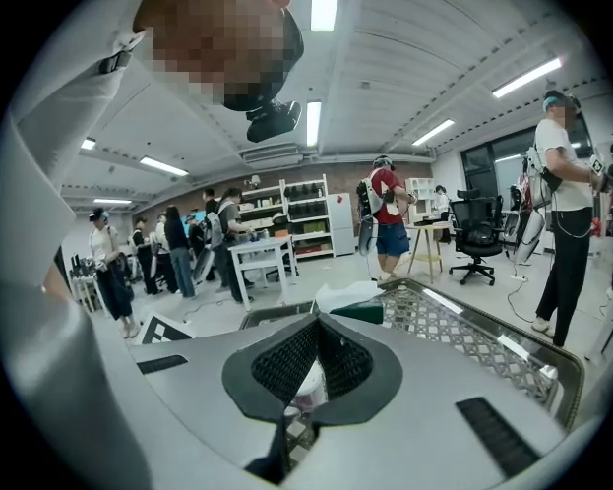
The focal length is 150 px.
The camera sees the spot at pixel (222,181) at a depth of 397 centimetres.
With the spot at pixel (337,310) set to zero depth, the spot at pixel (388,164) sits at 124 centimetres.
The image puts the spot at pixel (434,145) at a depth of 308 centimetres.
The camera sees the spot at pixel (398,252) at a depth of 152 centimetres.
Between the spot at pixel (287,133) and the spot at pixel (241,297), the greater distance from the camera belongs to the spot at pixel (287,133).
